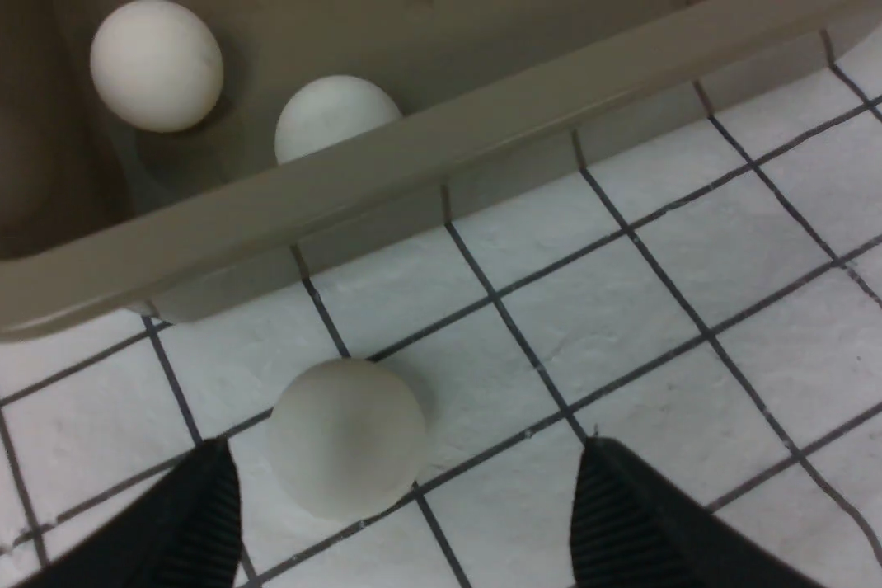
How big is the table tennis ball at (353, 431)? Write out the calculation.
Actual size: about 4.1 cm
Edge pixels: (290, 496), (403, 382)
Apparent size = sqrt((403 - 290)^2 + (496 - 382)^2) = 161 px
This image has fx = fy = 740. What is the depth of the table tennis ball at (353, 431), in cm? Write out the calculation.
Distance = focal length * actual size / apparent size = 740 * 4.1 / 161 = 18.8 cm
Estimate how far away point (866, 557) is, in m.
0.198
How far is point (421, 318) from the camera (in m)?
0.230
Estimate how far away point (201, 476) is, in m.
0.100
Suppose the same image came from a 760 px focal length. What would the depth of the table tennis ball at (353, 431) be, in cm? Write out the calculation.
Distance = focal length * actual size / apparent size = 760 * 4.1 / 161 = 19.4 cm
